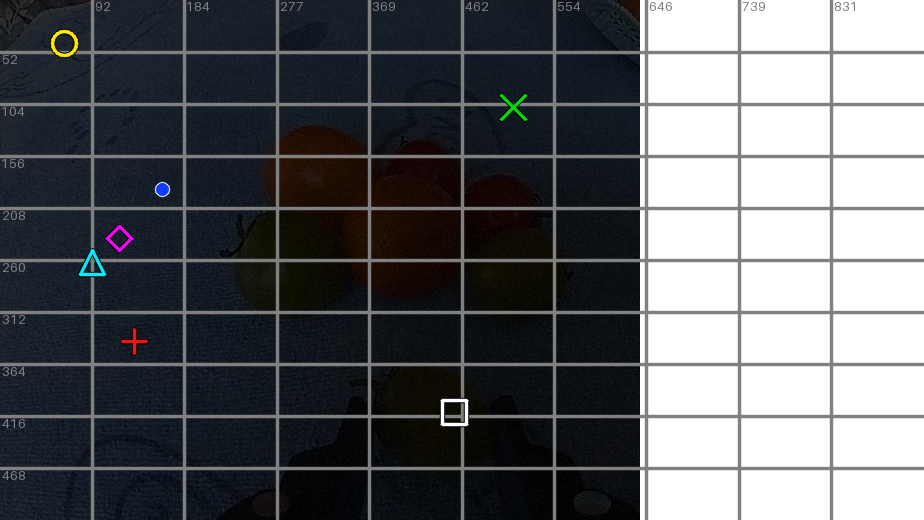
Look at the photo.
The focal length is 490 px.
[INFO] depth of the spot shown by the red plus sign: 16.6 centimeters
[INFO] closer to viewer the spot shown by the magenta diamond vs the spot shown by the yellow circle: The spot shown by the magenta diamond
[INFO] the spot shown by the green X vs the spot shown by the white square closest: The spot shown by the white square
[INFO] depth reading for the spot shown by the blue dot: 21.2 centimeters
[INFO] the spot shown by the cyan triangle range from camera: 19.1 centimeters
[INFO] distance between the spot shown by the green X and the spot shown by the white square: 16.7 centimeters
